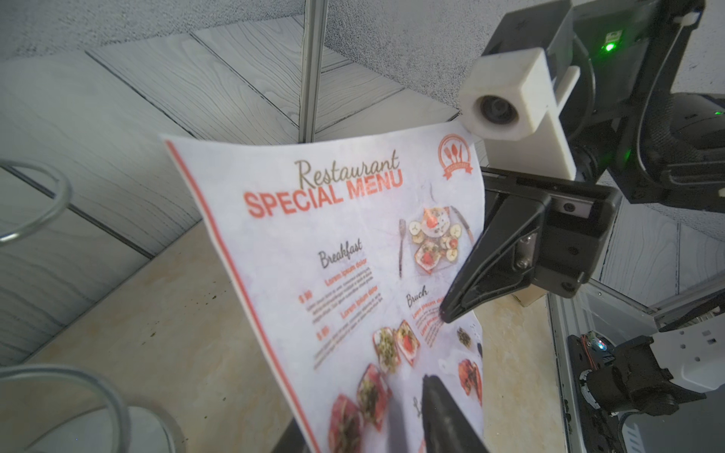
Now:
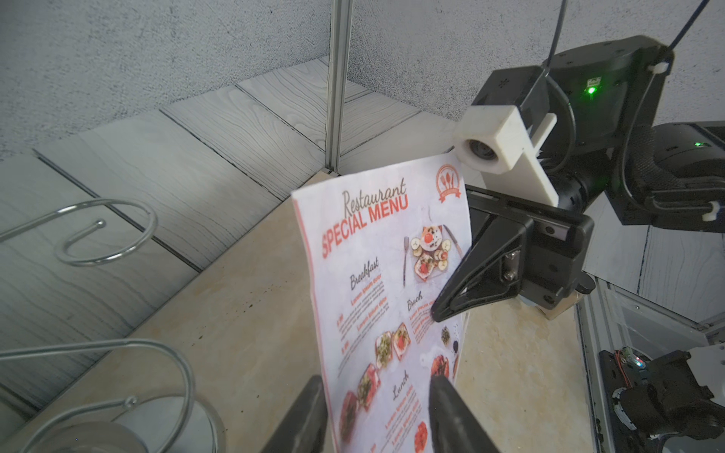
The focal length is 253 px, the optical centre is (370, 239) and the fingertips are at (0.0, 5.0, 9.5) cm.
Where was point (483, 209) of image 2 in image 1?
[491, 188]
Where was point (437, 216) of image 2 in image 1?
[441, 196]
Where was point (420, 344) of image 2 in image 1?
[434, 348]
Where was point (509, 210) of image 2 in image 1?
[520, 187]
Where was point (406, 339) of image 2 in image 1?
[414, 341]
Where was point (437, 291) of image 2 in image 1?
[445, 287]
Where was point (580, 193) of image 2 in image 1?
[590, 167]
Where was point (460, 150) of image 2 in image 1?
[469, 114]
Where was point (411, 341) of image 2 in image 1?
[420, 343]
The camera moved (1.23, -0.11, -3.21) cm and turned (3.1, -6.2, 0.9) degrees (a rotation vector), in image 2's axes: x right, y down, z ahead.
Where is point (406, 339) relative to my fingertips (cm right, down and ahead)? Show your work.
Match in image 1: (414, 341)
Lens distortion: small
Corrected for the turn = (414, 341) rotated by (-3.1, 6.2, -0.9) degrees = (446, 359)
Shift in x = 446 − 406 = 40 px
Pixels from centre = 446 − 370 = 76 px
Depth = (focal length × move right − pixels from centre × move ahead) ÷ shift = (253 × 1.23 − 76 × (-3.21)) ÷ 40 = (311.19 − (-243.96)) ÷ 40 = 555.15 ÷ 40 = 13.9 cm
Right of the camera ≈ 2.0 cm
Down from the camera ≈ 5.1 cm
Offset = (right, down, depth) − fingertips = (2.0, 5.1, 13.9) − (0.0, 5.0, 9.5) = (2.0, 0.1, 4.4) cm
If I closed now, would that point be between the fingertips? no
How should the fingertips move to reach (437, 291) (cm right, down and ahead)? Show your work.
Match in image 1: (445, 287)
Lens distortion: small
Corrected for the turn = (445, 287) rotated by (-3.1, 6.2, -0.9) degrees = (478, 302)
Shift in x = 478 − 437 = 41 px
Pixels from centre = 478 − 370 = 108 px
Depth = (focal length × move right − pixels from centre × move ahead) ÷ shift = (253 × 1.23 − 108 × (-3.21)) ÷ 41 = (311.19 − (-346.68)) ÷ 41 = 657.87 ÷ 41 = 16.0 cm
Right of the camera ≈ 4.2 cm
Down from the camera ≈ 3.1 cm
Offset = (right, down, depth) − fingertips = (4.2, 3.1, 16.0) − (0.0, 5.0, 9.5) = (4.2, -1.9, 6.5) cm
If I closed now, would that point be between the fingertips? no
